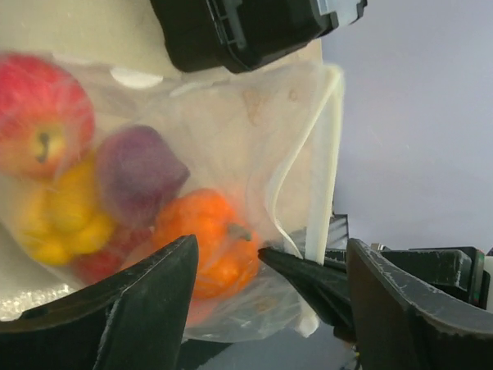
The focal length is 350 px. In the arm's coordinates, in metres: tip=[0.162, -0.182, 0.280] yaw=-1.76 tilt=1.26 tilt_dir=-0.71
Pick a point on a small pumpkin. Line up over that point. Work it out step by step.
Small pumpkin: at (198, 215)
Where the gripper would land: (6, 235)
Error right in the picture ≈ 0.035 m
Error up in the picture ≈ 0.014 m
Picture right, in the arm's axes = (cos(yaw), sin(yaw)) = (cos(-1.76), sin(-1.76)) = (-0.188, -0.982)
Picture up, in the arm's axes = (-sin(yaw), cos(yaw)) = (0.982, -0.188)
Move = error right × picture right + error up × picture up = 0.035 × (-0.188, -0.982) + 0.014 × (0.982, -0.188) = (0.007, -0.037) m
Target = tip + move = (0.162, -0.182) + (0.007, -0.037) = (0.169, -0.219) m
Length of the move = √(0.007² + (-0.037)²) = 0.038 m
Lined up already (within 0.02 m)? 0.038 ≥ 0.02, so no
